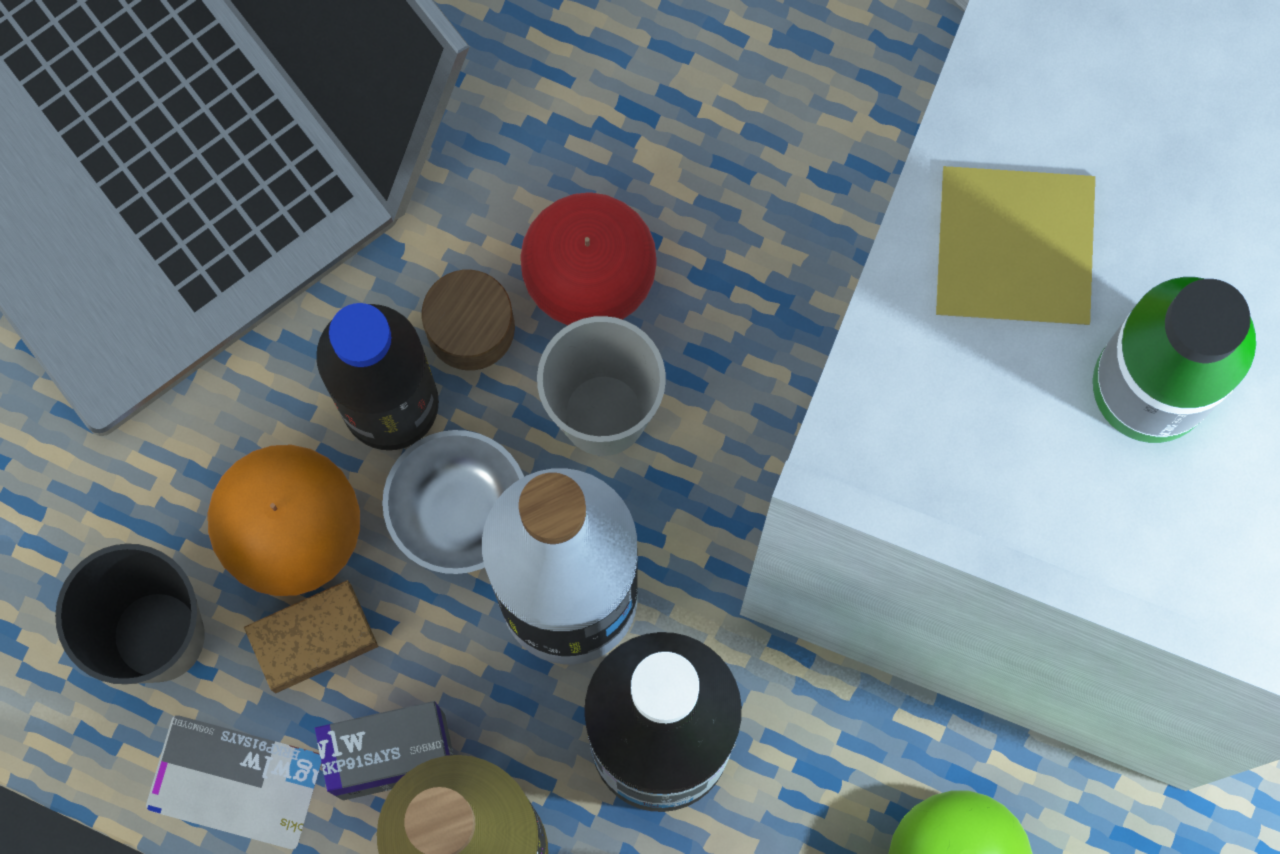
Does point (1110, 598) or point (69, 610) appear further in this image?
point (69, 610)

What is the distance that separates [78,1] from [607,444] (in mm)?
413

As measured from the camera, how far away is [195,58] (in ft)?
5.147

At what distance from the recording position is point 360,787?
144.3 cm

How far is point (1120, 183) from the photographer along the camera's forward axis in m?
1.170

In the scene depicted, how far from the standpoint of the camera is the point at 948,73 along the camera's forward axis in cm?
117.9

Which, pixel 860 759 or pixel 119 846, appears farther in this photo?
pixel 119 846

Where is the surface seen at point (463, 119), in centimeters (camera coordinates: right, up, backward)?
(-10.1, 17.6, -157.5)

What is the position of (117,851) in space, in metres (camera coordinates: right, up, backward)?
(-0.403, -0.327, -2.116)

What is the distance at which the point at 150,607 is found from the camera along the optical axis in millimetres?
1516

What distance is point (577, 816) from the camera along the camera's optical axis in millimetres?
1498

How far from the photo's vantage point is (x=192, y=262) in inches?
60.88

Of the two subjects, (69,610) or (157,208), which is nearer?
(69,610)

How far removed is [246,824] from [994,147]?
59.3cm

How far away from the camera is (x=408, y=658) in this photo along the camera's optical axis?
4.969 feet

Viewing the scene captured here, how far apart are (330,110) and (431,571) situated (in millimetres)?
264

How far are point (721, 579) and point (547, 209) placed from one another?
226 mm
